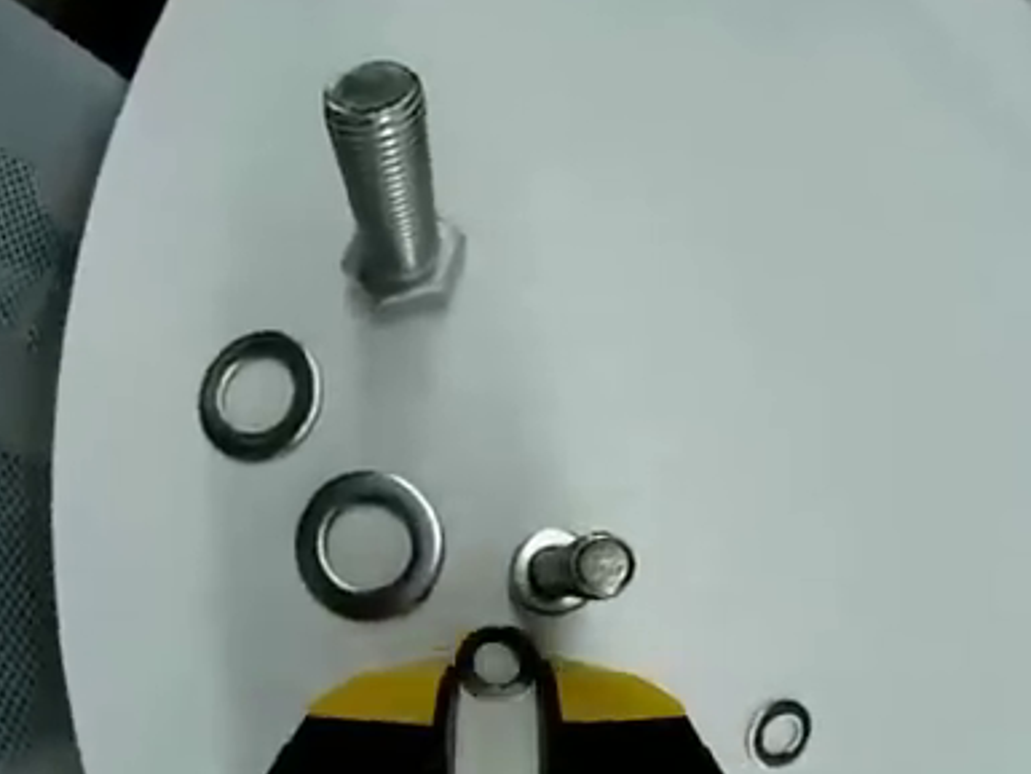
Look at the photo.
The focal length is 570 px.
The physical width of the small washer near x=389, y=494 comes out to 3.7 centimeters.
